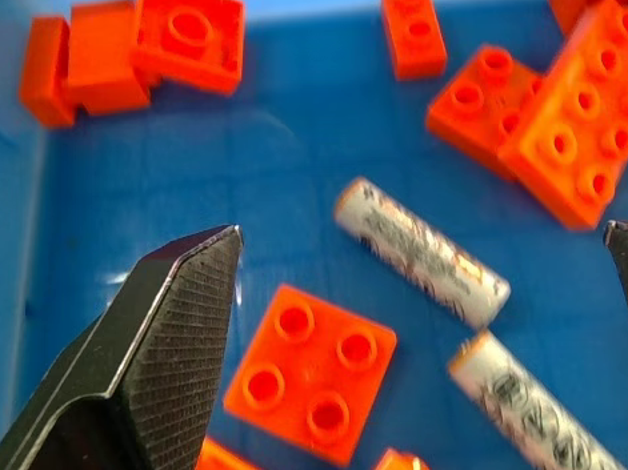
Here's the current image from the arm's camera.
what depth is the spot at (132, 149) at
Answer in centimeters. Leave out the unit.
17.1
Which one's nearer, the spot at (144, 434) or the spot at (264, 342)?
spot at (144, 434)
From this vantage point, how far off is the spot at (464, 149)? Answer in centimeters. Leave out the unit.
16.4
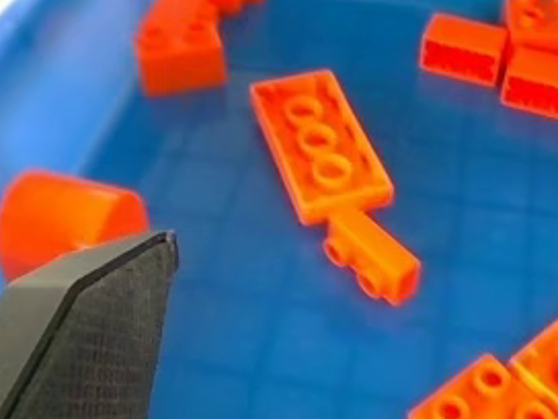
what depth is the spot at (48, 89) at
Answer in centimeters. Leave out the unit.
25.4
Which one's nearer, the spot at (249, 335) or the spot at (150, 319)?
spot at (150, 319)
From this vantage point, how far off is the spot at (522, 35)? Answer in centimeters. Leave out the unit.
29.6
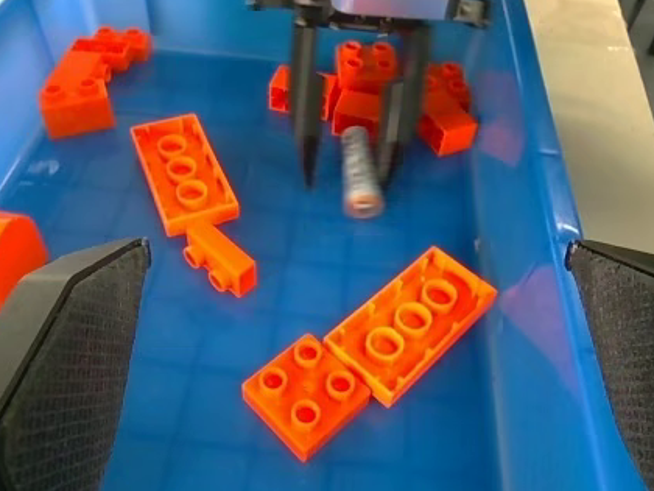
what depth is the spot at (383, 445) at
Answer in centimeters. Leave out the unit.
19.7
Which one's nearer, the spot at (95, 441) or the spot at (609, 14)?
spot at (95, 441)
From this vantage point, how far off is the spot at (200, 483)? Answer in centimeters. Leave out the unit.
18.5
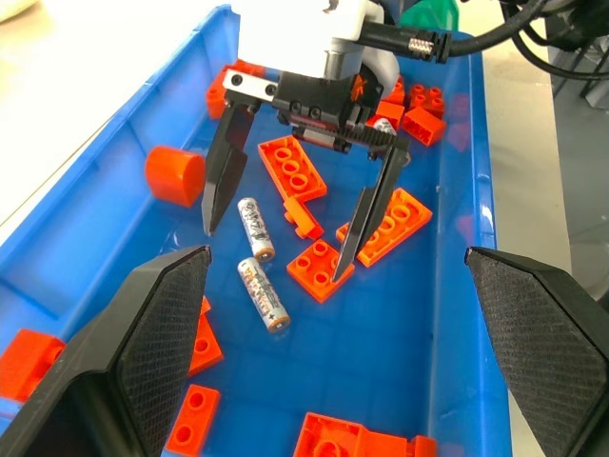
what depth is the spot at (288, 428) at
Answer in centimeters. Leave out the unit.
17.9
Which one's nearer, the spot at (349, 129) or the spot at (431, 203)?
spot at (349, 129)
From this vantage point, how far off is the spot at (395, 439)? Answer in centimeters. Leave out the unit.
16.2
